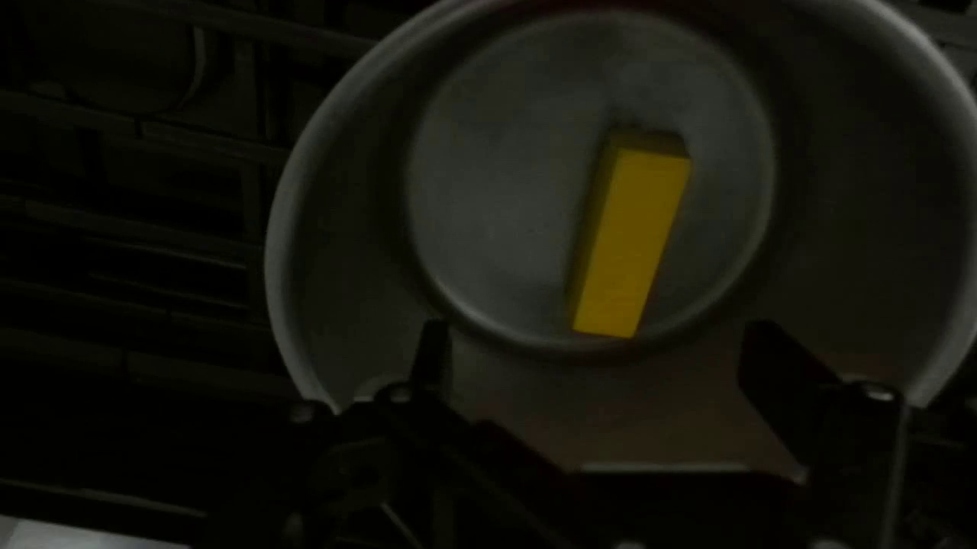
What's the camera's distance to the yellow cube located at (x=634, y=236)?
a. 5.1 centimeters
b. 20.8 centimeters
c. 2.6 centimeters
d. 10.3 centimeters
b. 20.8 centimeters
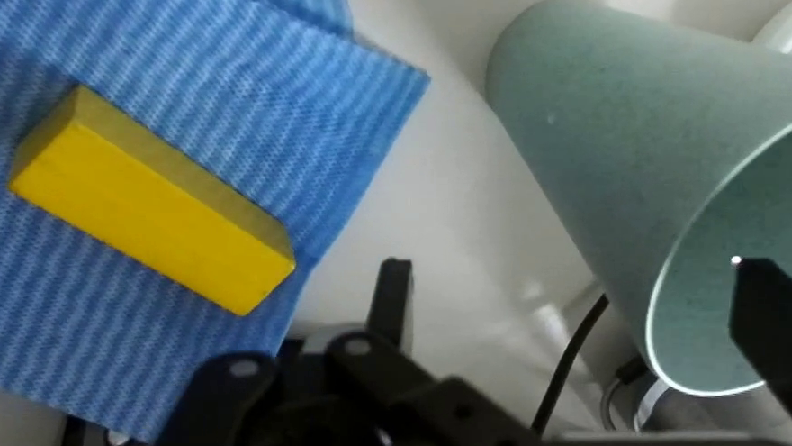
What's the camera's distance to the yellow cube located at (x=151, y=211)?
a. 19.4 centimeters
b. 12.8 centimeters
a. 19.4 centimeters
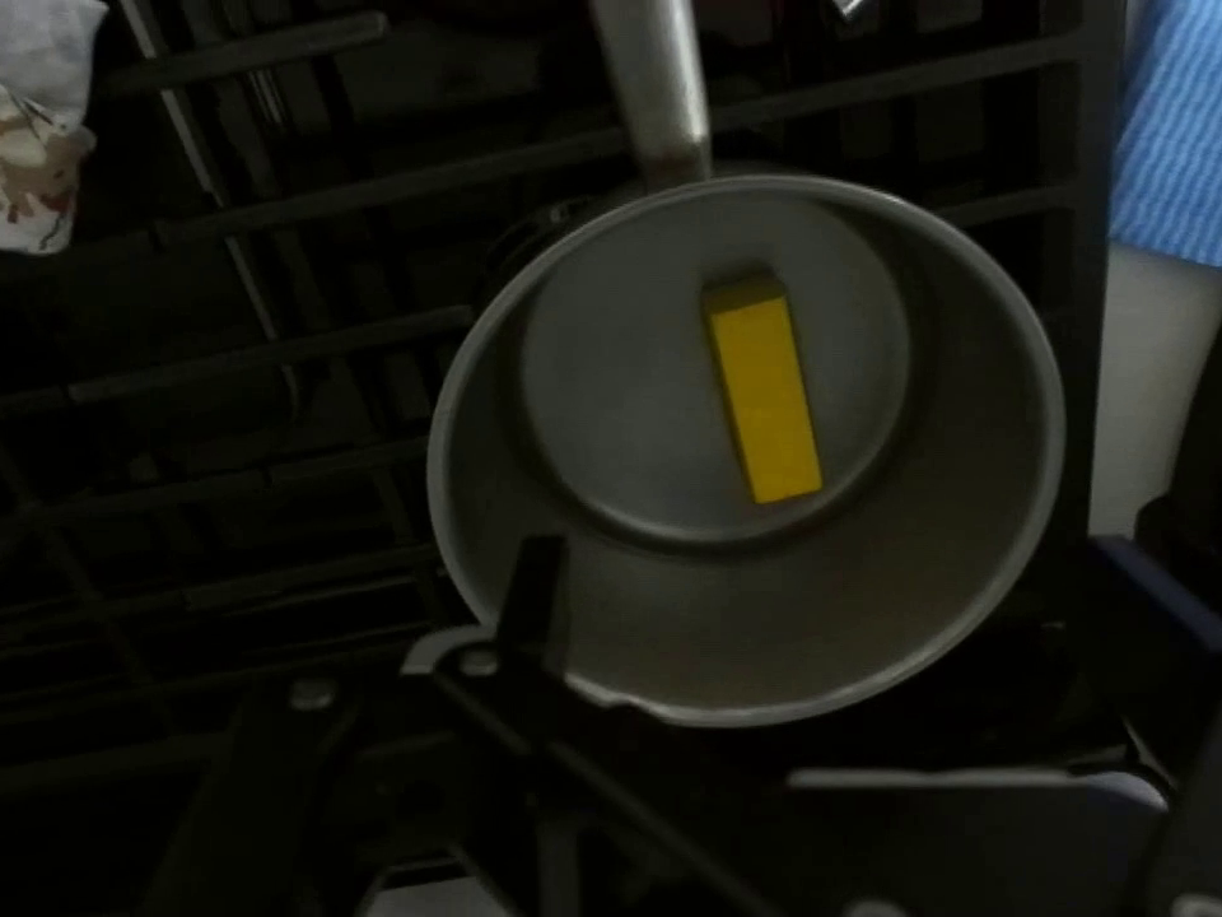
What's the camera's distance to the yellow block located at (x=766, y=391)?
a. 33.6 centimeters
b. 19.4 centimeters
a. 33.6 centimeters
